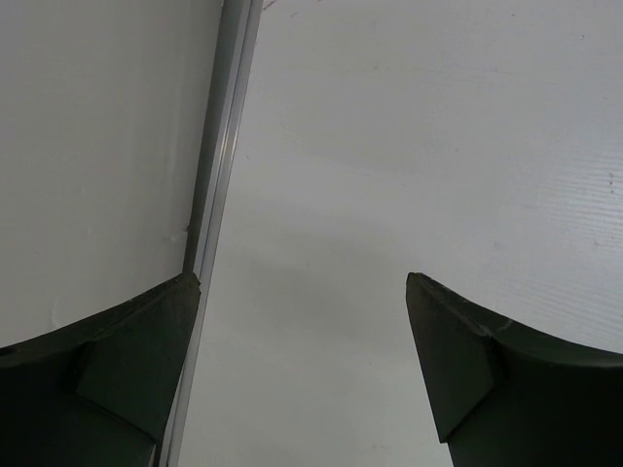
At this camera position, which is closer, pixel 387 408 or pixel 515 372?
pixel 515 372

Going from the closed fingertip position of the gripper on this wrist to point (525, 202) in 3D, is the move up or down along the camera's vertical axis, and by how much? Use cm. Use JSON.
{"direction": "up", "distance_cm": 4.2}

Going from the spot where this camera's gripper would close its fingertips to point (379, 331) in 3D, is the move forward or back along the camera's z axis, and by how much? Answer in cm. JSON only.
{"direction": "forward", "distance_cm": 16.6}

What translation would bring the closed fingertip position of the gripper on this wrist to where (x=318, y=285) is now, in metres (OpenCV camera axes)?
(0.010, 0.025, 0.189)

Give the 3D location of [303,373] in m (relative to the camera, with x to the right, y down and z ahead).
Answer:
(-0.010, 0.122, 0.346)

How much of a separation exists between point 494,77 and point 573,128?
6.5 centimetres

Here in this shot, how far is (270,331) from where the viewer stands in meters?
0.360

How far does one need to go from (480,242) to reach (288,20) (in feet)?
0.850

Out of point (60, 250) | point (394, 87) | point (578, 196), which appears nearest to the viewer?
point (578, 196)

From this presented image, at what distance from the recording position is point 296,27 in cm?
34.4

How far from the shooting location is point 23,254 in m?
0.300

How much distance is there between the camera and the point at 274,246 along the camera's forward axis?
0.357 m

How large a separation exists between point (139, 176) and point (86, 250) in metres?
0.089

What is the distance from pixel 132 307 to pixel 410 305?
0.310 ft

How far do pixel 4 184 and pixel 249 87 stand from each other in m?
0.216

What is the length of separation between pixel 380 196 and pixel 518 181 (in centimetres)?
10.2

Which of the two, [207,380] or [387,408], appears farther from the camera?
[207,380]

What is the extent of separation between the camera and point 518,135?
27.0cm

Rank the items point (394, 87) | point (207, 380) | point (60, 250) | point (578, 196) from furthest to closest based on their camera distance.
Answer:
point (207, 380) → point (60, 250) → point (394, 87) → point (578, 196)

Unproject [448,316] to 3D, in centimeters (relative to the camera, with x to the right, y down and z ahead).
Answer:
(3.6, 2.1, 10.1)

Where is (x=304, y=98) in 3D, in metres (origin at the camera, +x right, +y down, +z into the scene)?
(-0.009, -0.126, 0.341)

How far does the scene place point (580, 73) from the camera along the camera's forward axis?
0.254m

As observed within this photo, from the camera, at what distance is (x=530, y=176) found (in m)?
0.268

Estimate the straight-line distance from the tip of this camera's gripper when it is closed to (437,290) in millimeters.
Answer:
54

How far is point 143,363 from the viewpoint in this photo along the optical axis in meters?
0.104

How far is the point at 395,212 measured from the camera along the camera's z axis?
0.308m

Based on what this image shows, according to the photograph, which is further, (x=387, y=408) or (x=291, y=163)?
(x=291, y=163)
